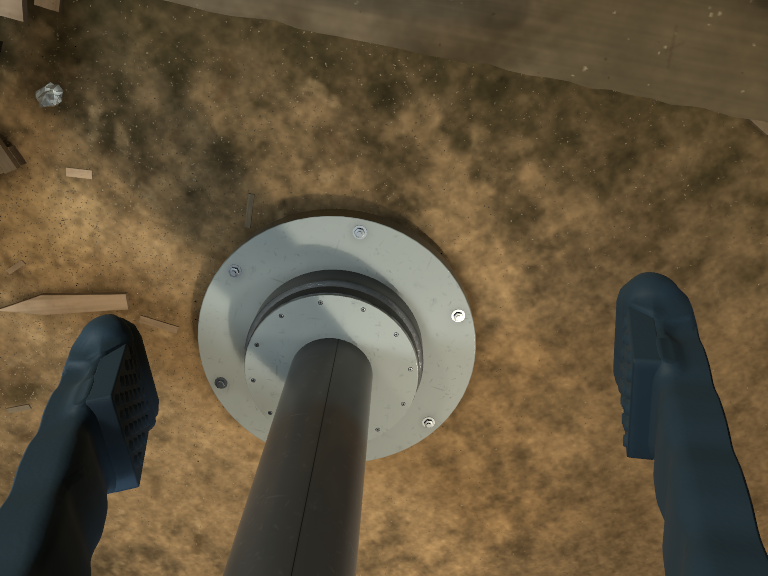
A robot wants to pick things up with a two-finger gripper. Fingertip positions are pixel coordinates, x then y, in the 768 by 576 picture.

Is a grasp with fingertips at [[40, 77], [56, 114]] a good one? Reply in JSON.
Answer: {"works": true}

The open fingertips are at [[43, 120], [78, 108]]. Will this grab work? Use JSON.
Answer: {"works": false, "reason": "misses"}

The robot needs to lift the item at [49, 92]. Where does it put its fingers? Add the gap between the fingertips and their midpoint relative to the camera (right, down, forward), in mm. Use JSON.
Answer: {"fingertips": [[28, 97], [73, 90]], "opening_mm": 82, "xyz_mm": [-577, -336, 1111]}

